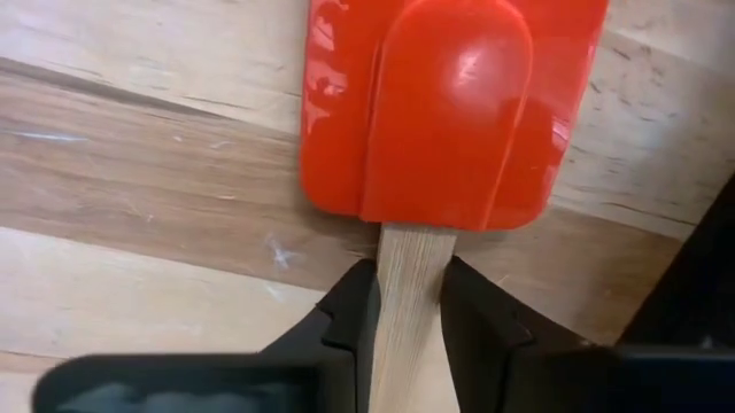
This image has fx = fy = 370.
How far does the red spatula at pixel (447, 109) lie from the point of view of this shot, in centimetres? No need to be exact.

8 centimetres

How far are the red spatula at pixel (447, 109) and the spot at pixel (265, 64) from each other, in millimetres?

39 millimetres

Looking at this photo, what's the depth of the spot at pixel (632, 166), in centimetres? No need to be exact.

10 centimetres

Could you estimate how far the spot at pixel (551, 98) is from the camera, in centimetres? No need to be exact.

8 centimetres

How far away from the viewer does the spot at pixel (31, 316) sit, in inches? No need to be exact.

4 inches

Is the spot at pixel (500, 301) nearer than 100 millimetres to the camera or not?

yes

